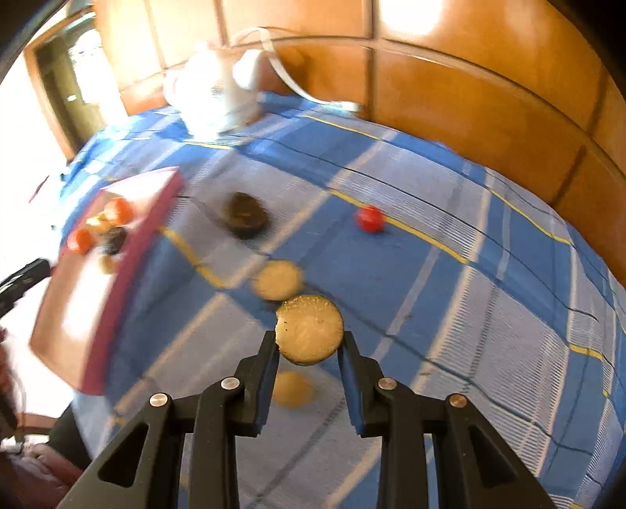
### What depth does the camera see the cut fruit slice at (310, 329) at?
A) 110 millimetres
B) 52 millimetres
C) 24 millimetres
D) 234 millimetres
A

### What depth does the camera see the blue checked cloth at (449, 312) at?
A) 178 millimetres
B) 84 millimetres
A

### What depth does the camera see point (347, 166) at?
A) 158 millimetres
B) 283 millimetres
B

### What depth does the camera see point (381, 309) at?
A) 125 millimetres
B) 187 millimetres
B

### What depth does the camera see point (267, 160) at?
A) 297 millimetres
B) 141 millimetres
C) 1322 millimetres
D) 626 millimetres
A

### What depth does the camera see point (241, 85) at?
A) 512 millimetres
B) 305 millimetres
B

### distance camera point (281, 199)
A) 121 millimetres
B) 57 millimetres
C) 258 millimetres
D) 26 millimetres
C

### Which is closest to the camera between point (245, 299) and point (261, 352)?
A) point (261, 352)
B) point (245, 299)
A

